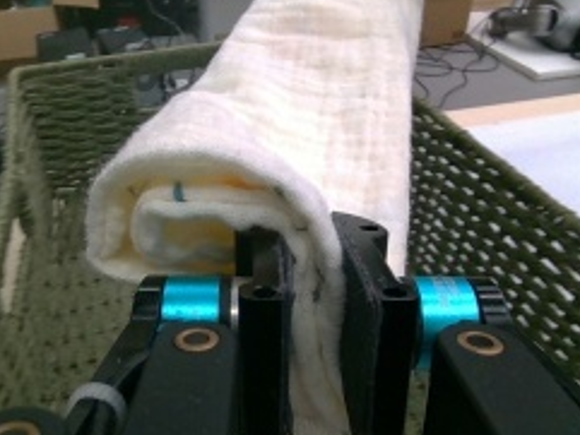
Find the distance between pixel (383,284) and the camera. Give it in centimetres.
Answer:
8.1 centimetres
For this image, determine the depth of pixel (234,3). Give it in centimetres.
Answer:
186.6 centimetres
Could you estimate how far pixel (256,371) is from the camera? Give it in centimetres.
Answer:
7.9 centimetres
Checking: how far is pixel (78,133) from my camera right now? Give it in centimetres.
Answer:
41.6 centimetres
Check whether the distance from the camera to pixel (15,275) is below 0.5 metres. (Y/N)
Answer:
Y
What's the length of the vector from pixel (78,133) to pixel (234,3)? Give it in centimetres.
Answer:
160.9 centimetres
